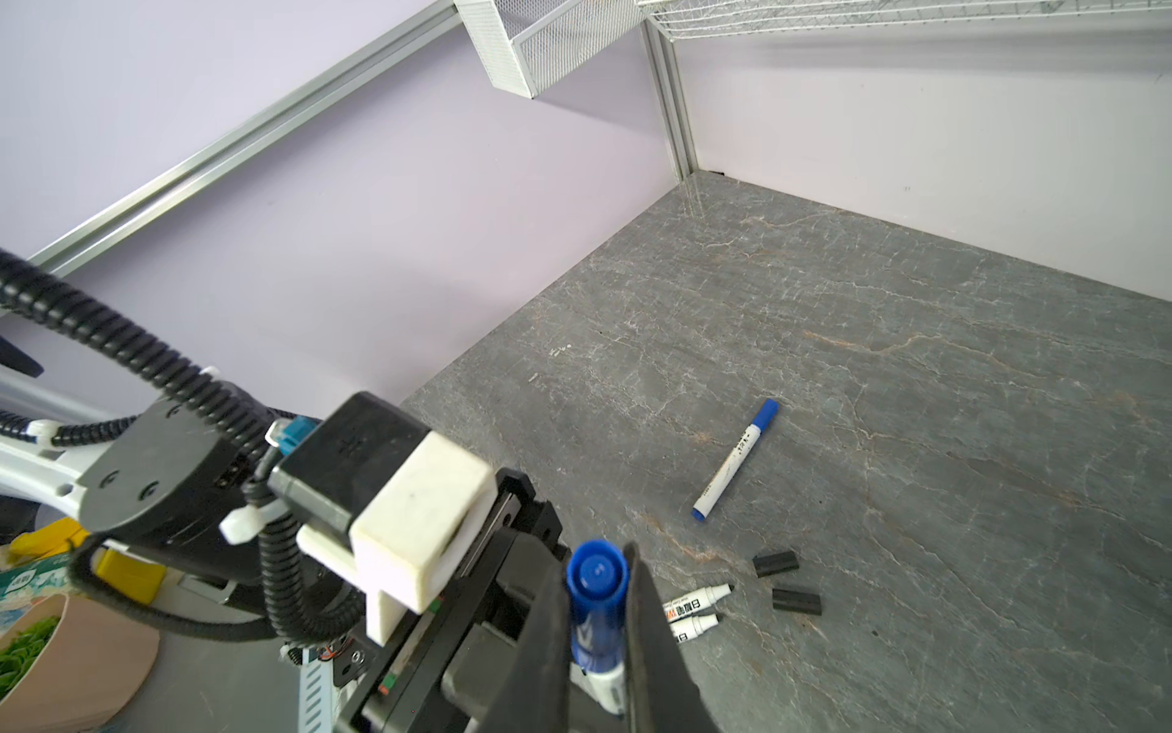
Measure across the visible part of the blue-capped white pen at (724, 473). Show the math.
Real size ≈ 13.8 cm
Endpoints: (695, 517), (774, 401)
Size in pixels = √((774 − 695)² + (517 − 401)²) = 140 px
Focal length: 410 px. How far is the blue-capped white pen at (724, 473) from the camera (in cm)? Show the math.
Distance from the camera = focal length × real size / size in pixels = 410 × 13.8 / 140 = 40.4 cm
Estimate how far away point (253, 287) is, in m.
0.570
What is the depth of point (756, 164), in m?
0.675
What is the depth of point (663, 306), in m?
0.593
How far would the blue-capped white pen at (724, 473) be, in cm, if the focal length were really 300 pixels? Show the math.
Distance from the camera = focal length × real size / size in pixels = 300 × 13.8 / 140 = 29.6 cm
